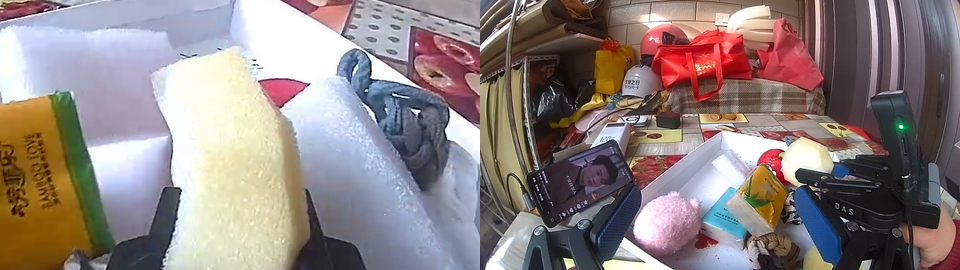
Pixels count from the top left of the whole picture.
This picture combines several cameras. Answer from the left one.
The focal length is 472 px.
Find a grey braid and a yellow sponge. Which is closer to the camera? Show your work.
Grey braid: pixel (410, 129), depth ≈ 17.2 cm
Yellow sponge: pixel (234, 174), depth ≈ 9.2 cm
Compare the depths: 9.2 < 17.2
Answer: yellow sponge
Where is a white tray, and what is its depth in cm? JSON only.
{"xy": [211, 7], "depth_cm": 31.2}
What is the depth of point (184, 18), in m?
0.30
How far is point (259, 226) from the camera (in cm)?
8.9
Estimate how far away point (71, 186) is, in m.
0.13
